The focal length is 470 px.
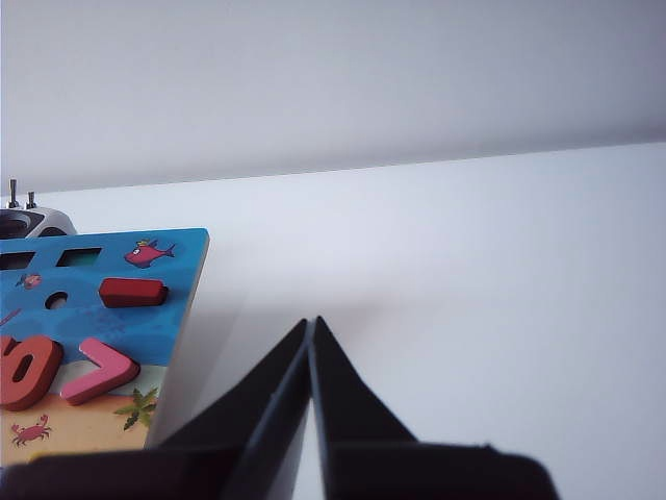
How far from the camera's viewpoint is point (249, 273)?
373mm

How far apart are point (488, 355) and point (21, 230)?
0.347 meters

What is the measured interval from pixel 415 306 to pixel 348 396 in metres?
0.238

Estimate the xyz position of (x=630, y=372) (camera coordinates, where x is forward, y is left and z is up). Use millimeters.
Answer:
(243, -149, -63)

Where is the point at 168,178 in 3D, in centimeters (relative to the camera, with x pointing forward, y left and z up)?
(58.8, 21.2, 8.6)

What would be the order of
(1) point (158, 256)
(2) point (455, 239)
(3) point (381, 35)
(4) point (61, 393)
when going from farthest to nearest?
(3) point (381, 35)
(2) point (455, 239)
(1) point (158, 256)
(4) point (61, 393)

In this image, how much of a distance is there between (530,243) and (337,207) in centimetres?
17.9

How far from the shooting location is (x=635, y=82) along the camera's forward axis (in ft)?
1.560

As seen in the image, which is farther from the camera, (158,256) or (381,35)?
(381,35)

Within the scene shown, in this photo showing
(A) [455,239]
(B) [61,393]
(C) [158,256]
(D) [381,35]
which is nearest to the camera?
(B) [61,393]

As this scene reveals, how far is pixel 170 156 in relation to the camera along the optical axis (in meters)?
0.572

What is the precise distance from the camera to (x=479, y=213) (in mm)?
412

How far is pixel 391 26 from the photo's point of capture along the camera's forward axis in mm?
470

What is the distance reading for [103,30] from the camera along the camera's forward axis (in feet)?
1.629

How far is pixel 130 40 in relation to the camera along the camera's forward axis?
1.640 ft

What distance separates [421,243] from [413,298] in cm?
7.5

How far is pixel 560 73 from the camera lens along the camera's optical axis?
1.567 ft

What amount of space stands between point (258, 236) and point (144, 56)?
0.251 meters

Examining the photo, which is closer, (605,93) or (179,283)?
(179,283)

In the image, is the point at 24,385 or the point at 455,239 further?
the point at 455,239

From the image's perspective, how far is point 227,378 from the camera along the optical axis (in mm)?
274

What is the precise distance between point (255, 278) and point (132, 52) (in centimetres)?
31.3

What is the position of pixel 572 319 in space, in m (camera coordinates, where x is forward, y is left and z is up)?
(0.282, -0.139, -0.042)
